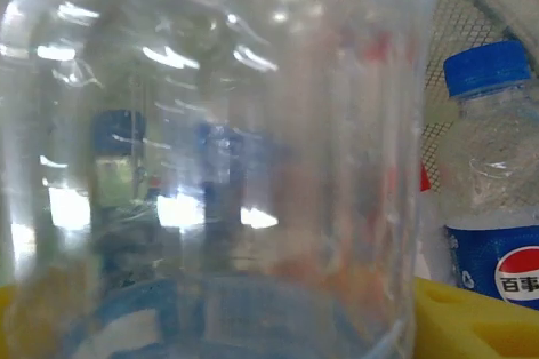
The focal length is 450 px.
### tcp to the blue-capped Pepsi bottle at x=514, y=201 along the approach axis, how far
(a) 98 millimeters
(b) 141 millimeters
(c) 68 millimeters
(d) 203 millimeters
c

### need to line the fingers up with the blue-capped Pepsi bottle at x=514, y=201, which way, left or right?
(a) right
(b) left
a

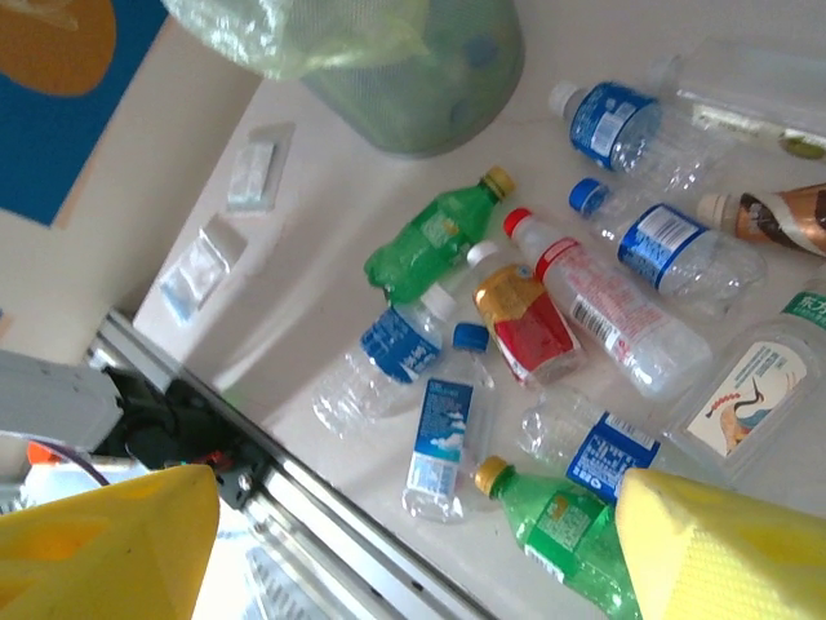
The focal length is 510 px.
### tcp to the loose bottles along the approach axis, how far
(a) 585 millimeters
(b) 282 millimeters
b

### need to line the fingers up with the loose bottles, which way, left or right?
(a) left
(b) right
b

